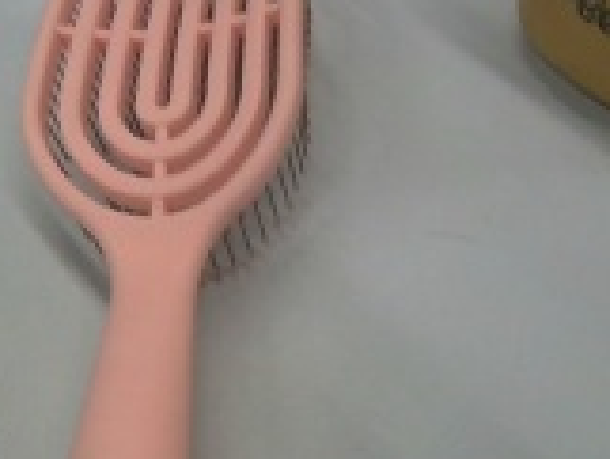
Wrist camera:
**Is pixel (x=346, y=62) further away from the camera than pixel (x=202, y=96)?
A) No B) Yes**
B) Yes

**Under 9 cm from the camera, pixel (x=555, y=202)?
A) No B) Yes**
A) No

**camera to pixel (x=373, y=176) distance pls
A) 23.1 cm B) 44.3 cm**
A) 23.1 cm

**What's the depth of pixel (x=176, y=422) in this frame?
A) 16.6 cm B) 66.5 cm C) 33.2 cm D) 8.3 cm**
A) 16.6 cm

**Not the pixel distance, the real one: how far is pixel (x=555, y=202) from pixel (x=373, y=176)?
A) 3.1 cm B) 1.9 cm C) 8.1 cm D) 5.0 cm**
D) 5.0 cm

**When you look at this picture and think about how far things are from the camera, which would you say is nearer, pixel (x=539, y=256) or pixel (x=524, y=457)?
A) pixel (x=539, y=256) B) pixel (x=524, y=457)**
B) pixel (x=524, y=457)

